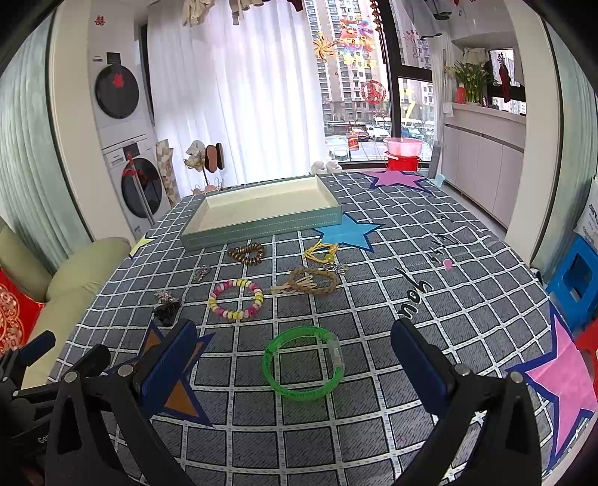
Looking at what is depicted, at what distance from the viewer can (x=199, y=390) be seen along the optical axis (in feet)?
0.59

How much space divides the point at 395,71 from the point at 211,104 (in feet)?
5.72

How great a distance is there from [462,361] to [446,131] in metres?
2.33

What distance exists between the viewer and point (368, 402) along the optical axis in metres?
0.15

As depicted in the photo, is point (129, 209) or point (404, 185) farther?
point (129, 209)

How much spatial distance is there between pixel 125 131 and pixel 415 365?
1.97 m

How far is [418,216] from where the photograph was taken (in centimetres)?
38.4

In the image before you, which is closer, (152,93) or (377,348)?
(377,348)

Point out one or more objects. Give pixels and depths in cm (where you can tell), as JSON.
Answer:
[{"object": "brown bracelet", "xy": [247, 254]}, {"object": "bead bracelet", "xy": [236, 299]}, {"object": "tray", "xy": [262, 224], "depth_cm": 37.9}, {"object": "green bangle", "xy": [303, 363]}]

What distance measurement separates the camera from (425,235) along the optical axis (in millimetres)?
333

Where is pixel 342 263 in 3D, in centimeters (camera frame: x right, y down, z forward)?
(6.7, 1.2, 30.8)

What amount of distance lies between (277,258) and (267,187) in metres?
0.27

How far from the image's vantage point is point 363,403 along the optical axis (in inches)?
6.08

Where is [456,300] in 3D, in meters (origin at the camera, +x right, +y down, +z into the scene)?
(0.195, 0.053, 0.219)

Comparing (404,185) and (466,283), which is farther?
(404,185)

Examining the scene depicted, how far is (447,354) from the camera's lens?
0.17 meters

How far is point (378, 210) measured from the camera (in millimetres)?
422

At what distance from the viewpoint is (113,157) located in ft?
3.66
